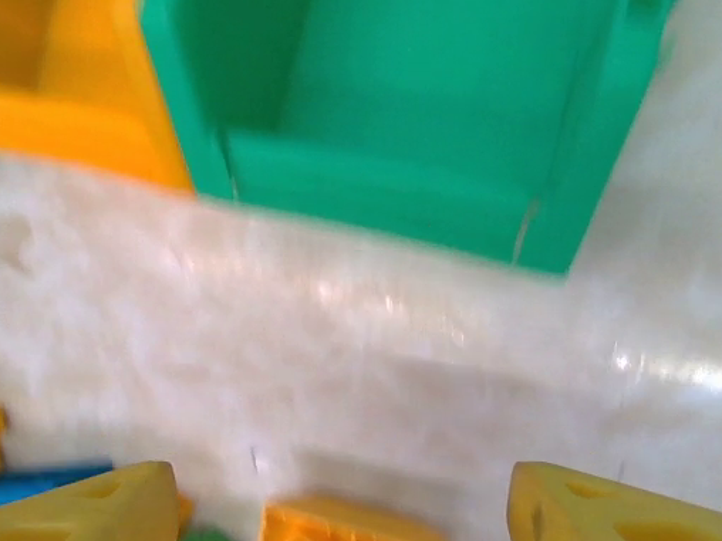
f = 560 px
In this image, is the surface at x=587, y=146 over 3.4in away from the camera? Return a boolean.

true

15in: is the surface at x=445, y=294 farther than that from the camera? Return a boolean.

false

hey which is further back, the surface at x=478, y=240 or the surface at x=410, y=504

surface at x=410, y=504

At what distance from the camera does the surface at x=360, y=482 appear? (in inches)

8.0

How long would a straight line from the surface at x=44, y=504 to the surface at x=410, y=504 be? (in inches)

5.9

How far is the surface at x=44, y=504 from me, looking through this camera? (in inches)

2.8

